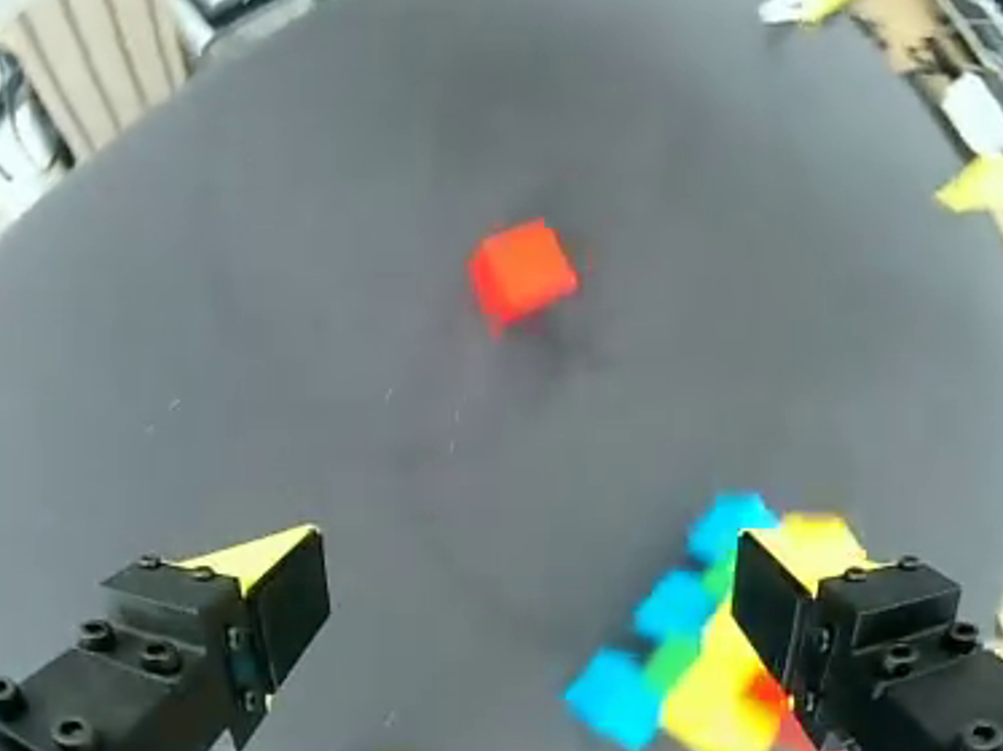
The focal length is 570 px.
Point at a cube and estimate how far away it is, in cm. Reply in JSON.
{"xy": [518, 269], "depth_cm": 22.1}
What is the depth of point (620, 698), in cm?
19.1
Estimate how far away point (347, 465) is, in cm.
20.7
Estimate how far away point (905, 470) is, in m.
0.31
